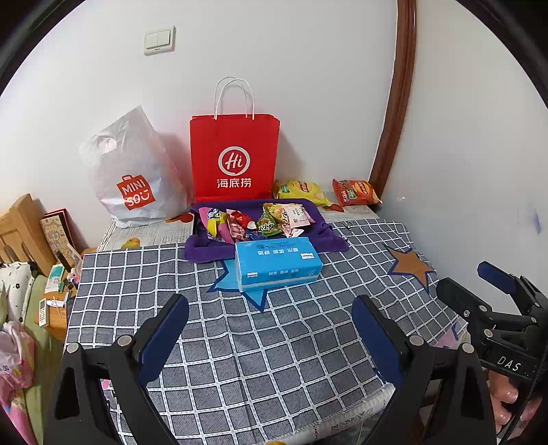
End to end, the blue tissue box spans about 157 millimeters.
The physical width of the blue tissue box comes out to 92 millimeters.
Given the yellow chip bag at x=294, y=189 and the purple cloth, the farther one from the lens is the yellow chip bag.
